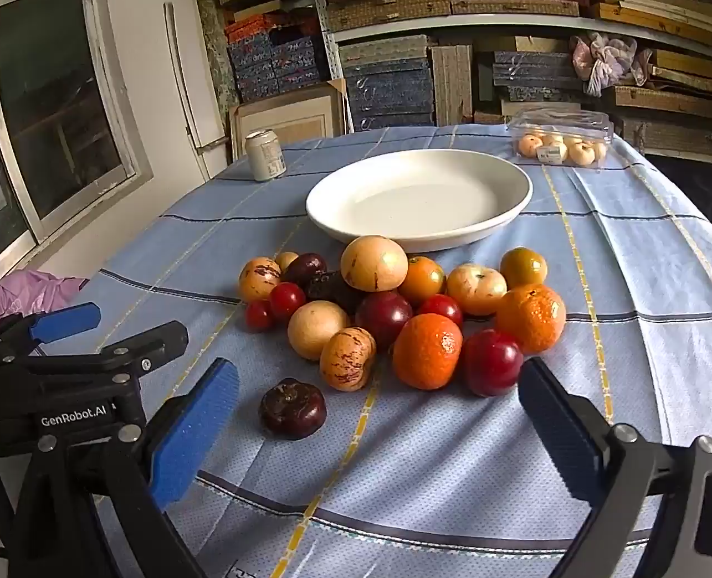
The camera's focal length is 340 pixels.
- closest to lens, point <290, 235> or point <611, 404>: Point <611, 404>
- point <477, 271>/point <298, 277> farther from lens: Point <298, 277>
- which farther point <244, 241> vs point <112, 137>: Point <112, 137>
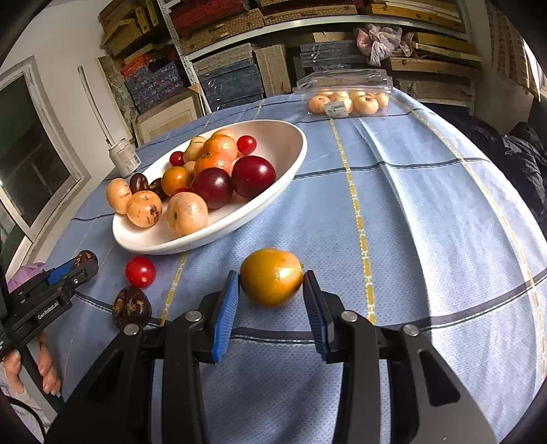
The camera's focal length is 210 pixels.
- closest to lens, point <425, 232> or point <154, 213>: Point <425, 232>
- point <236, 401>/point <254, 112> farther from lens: Point <254, 112>
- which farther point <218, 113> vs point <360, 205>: Point <218, 113>
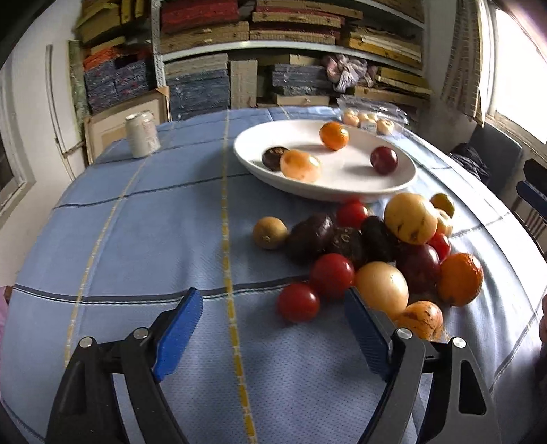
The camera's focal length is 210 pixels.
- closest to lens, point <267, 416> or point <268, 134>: Point <267, 416>
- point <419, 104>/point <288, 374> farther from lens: Point <419, 104>
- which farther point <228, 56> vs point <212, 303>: Point <228, 56>
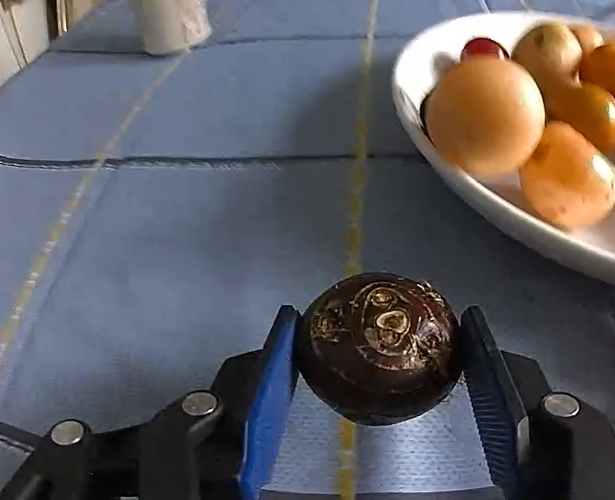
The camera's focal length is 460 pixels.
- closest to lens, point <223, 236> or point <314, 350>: Point <314, 350>
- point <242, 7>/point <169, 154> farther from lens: Point <242, 7>
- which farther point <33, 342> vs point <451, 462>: Point <33, 342>
